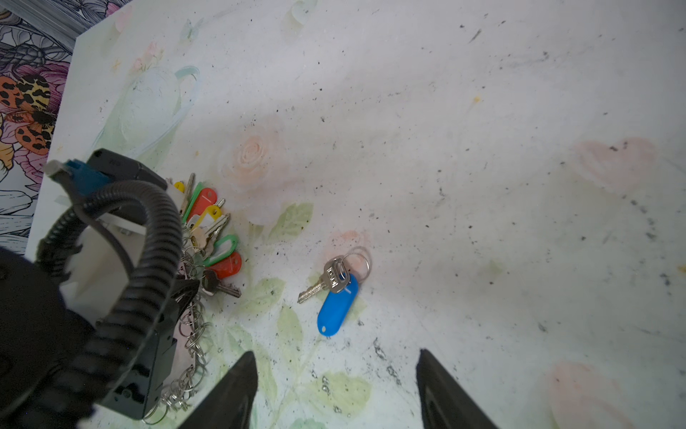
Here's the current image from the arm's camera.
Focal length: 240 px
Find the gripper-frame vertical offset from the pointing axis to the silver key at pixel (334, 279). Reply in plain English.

Shift 4 centimeters down.

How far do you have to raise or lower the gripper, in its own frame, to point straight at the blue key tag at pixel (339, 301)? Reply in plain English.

Shift 4 centimeters down.

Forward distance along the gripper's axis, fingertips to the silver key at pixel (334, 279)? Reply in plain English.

10 centimeters.

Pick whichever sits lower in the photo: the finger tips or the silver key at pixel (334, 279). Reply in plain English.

In the photo, the finger tips appear lower than the silver key at pixel (334, 279).

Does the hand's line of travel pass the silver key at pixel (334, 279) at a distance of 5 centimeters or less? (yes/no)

yes

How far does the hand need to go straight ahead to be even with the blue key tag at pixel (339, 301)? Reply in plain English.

8 centimeters ahead.

